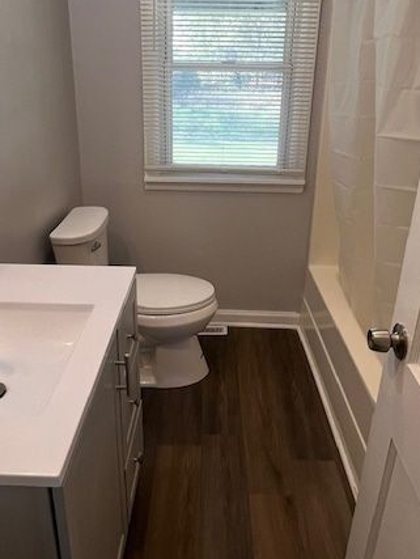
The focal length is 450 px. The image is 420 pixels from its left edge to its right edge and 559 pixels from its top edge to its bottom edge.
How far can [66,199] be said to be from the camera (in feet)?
6.76

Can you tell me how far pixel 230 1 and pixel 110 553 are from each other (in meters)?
2.13

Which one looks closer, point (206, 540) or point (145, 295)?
point (206, 540)

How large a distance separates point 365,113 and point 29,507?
158 cm

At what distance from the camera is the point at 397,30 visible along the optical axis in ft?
4.07

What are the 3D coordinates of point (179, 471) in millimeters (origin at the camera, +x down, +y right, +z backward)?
(699, -116, -1765)

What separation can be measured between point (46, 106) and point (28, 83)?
0.61ft

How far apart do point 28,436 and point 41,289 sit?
0.54 metres

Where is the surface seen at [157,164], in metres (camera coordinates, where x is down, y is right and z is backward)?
(-0.61, -0.27, -2.26)

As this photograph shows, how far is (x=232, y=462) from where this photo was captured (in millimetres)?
1818

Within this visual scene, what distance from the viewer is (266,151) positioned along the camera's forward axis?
224 centimetres

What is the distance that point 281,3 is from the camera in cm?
194

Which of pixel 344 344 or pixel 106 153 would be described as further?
pixel 106 153

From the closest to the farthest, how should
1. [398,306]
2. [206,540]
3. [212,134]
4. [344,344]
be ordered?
[398,306], [206,540], [344,344], [212,134]

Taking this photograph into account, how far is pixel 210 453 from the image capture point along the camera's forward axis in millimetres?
1847

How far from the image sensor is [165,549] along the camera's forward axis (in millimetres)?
1515

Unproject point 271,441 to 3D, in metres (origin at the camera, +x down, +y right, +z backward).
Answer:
(0.64, 0.25, -1.92)

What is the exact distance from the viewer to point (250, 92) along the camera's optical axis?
211 cm

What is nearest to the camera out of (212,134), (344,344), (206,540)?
(206,540)

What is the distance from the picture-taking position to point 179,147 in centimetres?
223

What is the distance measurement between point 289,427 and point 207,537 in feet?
1.96

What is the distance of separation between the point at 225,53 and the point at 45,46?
0.83 meters

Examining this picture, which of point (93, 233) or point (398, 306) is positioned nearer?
point (398, 306)
